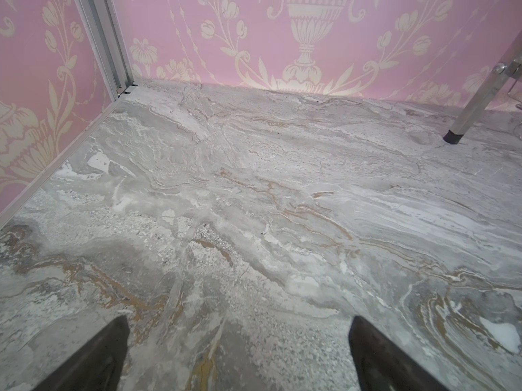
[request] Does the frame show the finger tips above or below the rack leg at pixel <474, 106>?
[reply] below
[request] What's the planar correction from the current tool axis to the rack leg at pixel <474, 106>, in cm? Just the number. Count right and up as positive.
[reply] 27.1, 6.0
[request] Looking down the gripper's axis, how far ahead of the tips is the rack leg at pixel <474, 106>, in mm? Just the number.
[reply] 209
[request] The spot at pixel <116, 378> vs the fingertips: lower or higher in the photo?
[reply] lower
